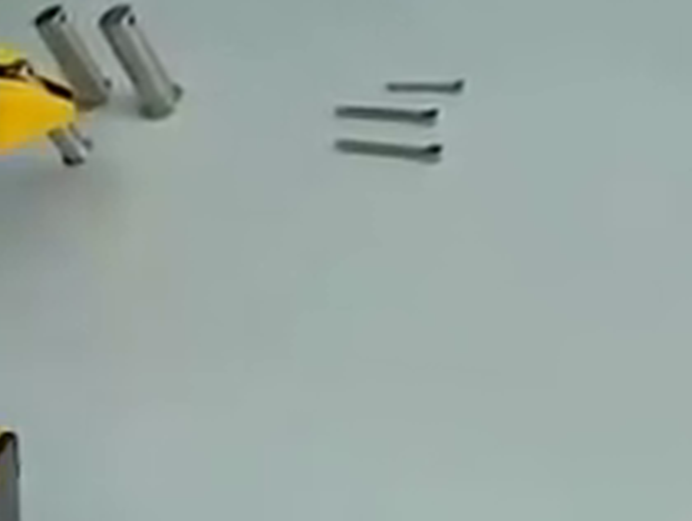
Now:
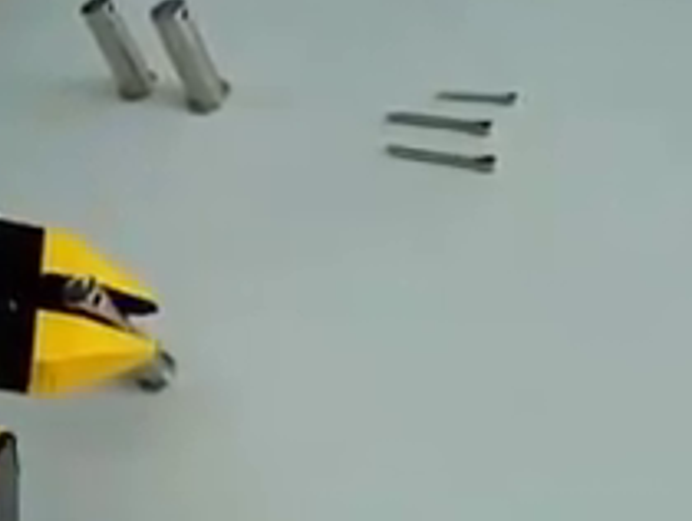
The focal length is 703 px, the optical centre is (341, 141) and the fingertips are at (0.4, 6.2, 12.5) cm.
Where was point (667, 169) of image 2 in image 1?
[619, 149]
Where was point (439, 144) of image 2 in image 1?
[388, 135]
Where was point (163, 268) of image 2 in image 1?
[123, 279]
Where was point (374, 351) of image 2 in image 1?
[329, 348]
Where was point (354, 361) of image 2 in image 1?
[311, 359]
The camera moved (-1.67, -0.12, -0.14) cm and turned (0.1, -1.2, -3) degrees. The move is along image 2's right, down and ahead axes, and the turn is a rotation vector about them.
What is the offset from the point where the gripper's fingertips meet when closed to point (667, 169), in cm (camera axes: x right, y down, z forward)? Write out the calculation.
Match in image 1: (619, 149)
Lens distortion: too large to triangulate
Depth by eye ≈ 28.0 cm
Right of the camera ≈ 14.0 cm
Down from the camera ≈ 1.2 cm
From the fingertips = (right, down, depth) − fingertips = (14.0, 1.2, 28.0) − (0.4, 6.2, 12.5) = (13.6, -5.0, 15.5) cm
Between the fingers? no
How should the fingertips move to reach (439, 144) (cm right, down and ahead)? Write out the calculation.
Match in image 1: (388, 135)
Lens distortion: small
With the camera's turn undone = (388, 135) rotated by (-0.1, 1.2, 3) degrees = (403, 139)
Disparity in x = 403 − 439 = -36 px
Pixels from centre = 403 − 341 = 62 px
Depth = (focal length × move right − pixels from centre × move ahead) / disparity = (703 × (-1.67) − 62 × (-0.14)) / (-36) = (-1174.01 − (-8.68)) / (-36) = -1165.33 / (-36) = 32.4 cm
Right of the camera = (x − centre x) × depth / focal length = (439 − 341) × 32.4 / 703 = 4.5 cm
Down from the camera = (y − centre y) × depth / focal length = (144 − 141) × 32.4 / 703 = 0.1 cm
From the fingertips = (right, down, depth) − fingertips = (4.5, 0.1, 32.4) − (0.4, 6.2, 12.5) = (4.1, -6.1, 19.9) cm
Between the fingers? no
